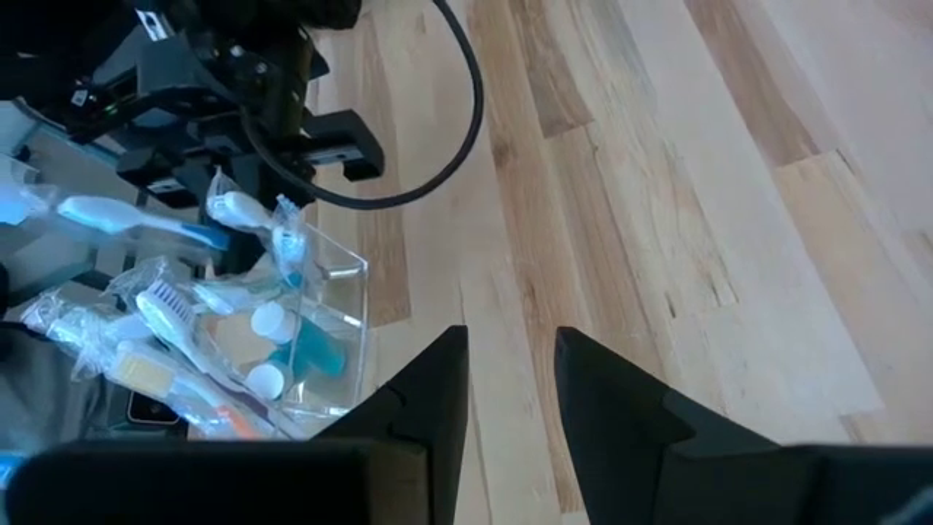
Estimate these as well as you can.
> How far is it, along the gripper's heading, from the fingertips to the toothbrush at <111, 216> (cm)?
about 12.7 cm
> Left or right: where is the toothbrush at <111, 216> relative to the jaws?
left
